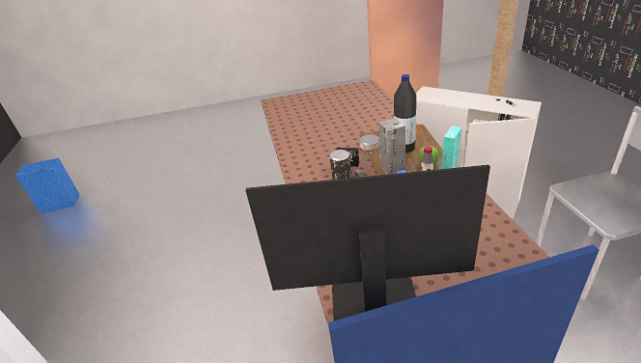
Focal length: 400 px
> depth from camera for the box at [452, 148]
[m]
Around 1.38 meters
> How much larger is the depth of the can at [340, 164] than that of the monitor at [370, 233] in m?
Around 0.59 meters
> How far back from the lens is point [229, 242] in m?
Around 2.72 meters
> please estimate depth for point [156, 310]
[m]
Around 2.32 meters
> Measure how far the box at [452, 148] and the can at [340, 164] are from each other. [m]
Around 0.40 meters
